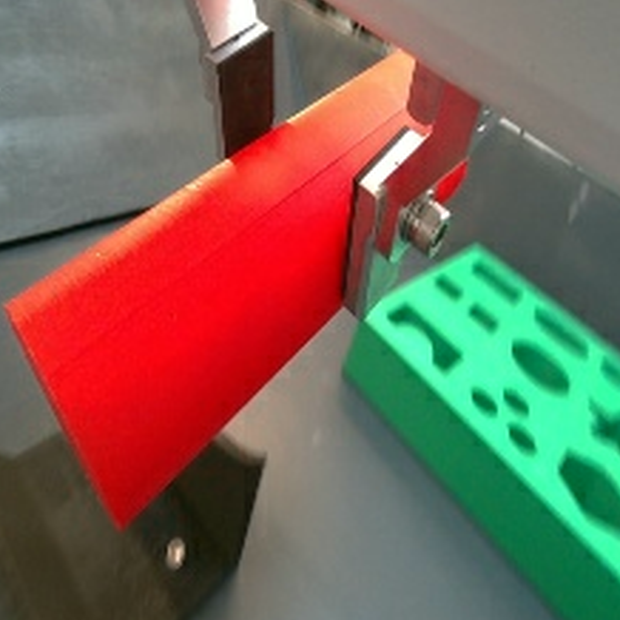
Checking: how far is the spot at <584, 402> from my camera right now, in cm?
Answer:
approx. 38.7 centimeters
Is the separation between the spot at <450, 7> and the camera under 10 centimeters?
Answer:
yes
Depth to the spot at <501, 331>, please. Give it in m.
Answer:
approx. 0.422 meters
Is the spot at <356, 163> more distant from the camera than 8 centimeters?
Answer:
yes
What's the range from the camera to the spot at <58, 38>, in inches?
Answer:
approx. 16.5 inches
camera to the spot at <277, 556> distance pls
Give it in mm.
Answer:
approx. 272 millimeters
